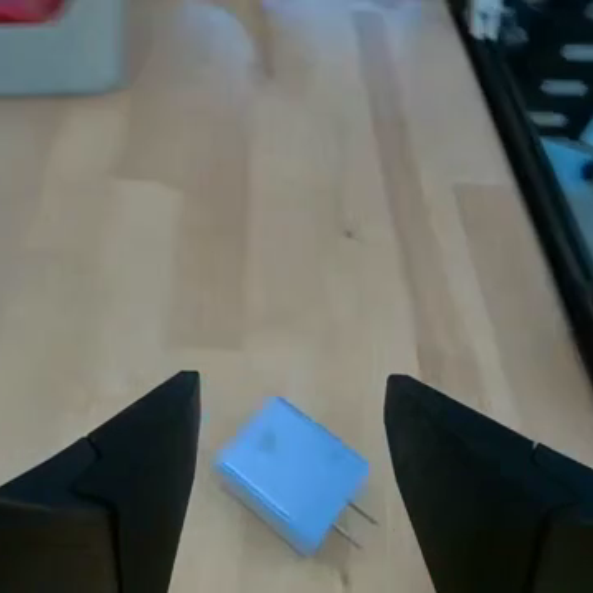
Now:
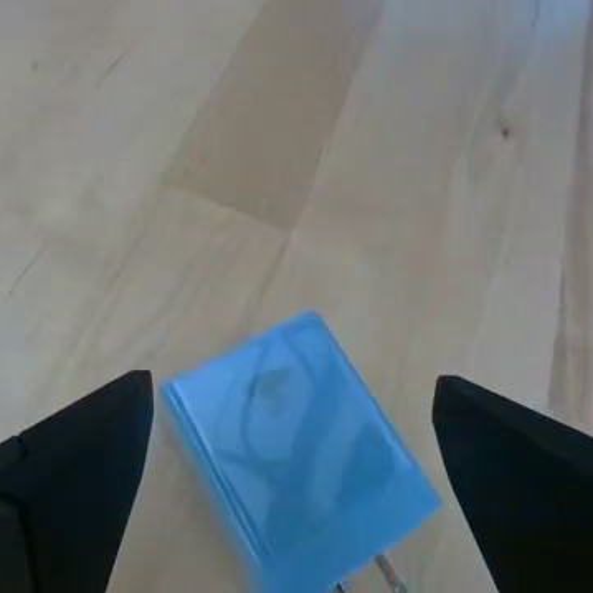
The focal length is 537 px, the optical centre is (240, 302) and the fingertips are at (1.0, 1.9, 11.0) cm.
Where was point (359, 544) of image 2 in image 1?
[333, 499]
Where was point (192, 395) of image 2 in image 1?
[230, 460]
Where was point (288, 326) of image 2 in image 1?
[264, 410]
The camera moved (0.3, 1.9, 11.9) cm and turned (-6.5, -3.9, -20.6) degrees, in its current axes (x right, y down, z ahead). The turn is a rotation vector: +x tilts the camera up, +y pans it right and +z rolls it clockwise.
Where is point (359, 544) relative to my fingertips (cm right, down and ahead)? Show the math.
Same point in image 1: (333, 499)
Lens distortion: small
Corrected for the turn = (333, 499) rotated by (6.5, 3.9, 20.6) degrees = (303, 461)
Parallax in y = 461 − 544 = -83 px
Pixels from centre = 461 − 302 = 159 px
Depth = (focal length × move down − pixels from centre × move ahead) / parallax = (537 × 1.9 − 159 × 11.9) / (-83) = (1020.3 − 1892.1) / (-83) = -871.8 / (-83) = 10.5 cm
Right of the camera = (x − centre x) × depth / focal length = (359 − 240) × 10.5 / 537 = 2.3 cm
Down from the camera = (y − centre y) × depth / focal length = (544 − 302) × 10.5 / 537 = 4.7 cm
From the fingertips = (right, down, depth) − fingertips = (2.3, 4.7, 10.5) − (1.0, 1.9, 11.0) = (1.3, 2.8, -0.5) cm
Is that point where the fingertips would close? no
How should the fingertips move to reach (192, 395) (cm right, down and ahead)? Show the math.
Same point in image 1: (230, 460)
Lens distortion: small
Corrected for the turn = (230, 460) rotated by (6.5, 3.9, 20.6) degrees = (223, 390)
Parallax in x = 223 − 192 = 31 px
Pixels from centre = 223 − 240 = -17 px
Depth = (focal length × move right − pixels from centre × move ahead) / parallax = (537 × 0.3 − (-17) × 11.9) / 31 = (161.1 − (-202.3)) / 31 = 363.4 / 31 = 11.7 cm
Right of the camera = (x − centre x) × depth / focal length = (192 − 240) × 11.7 / 537 = -1.0 cm
Down from the camera = (y − centre y) × depth / focal length = (395 − 302) × 11.7 / 537 = 2.0 cm
From the fingertips = (right, down, depth) − fingertips = (-1.0, 2.0, 11.7) − (1.0, 1.9, 11.0) = (-2.0, 0.1, 0.7) cm
Is that point where the fingertips would close? maybe
